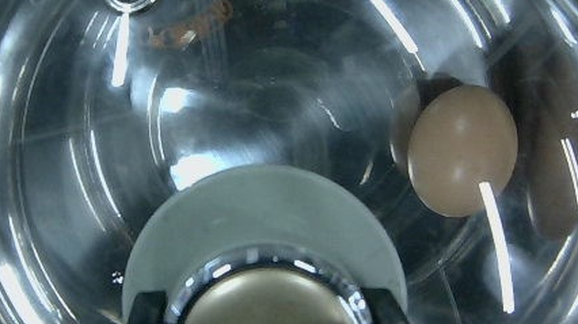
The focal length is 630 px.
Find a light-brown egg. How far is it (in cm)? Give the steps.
Pixel: (463, 145)
Endpoints: (415, 190), (508, 110)
Span in the image = sqrt((508 - 415)^2 + (190 - 110)^2) = 123 px
Actual span ≈ 5.0 cm
Depth = focal length * actual span / span in the image = 630 * 5.0 / 123 = 25.6 cm
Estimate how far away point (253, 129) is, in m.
0.30
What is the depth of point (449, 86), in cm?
26.8
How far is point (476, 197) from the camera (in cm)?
26.2
